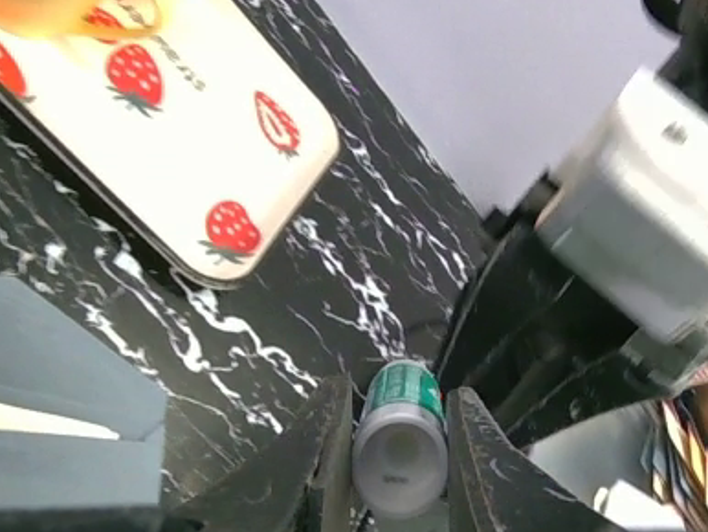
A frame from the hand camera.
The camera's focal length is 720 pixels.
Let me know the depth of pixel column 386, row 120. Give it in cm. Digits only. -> 80.3
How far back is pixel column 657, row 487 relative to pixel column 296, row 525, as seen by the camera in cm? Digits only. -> 79.9
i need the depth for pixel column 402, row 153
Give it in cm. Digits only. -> 79.7
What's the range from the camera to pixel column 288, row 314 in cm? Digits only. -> 57.6
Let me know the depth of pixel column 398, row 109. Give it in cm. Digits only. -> 83.8
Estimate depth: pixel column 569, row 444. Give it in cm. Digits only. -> 80.1
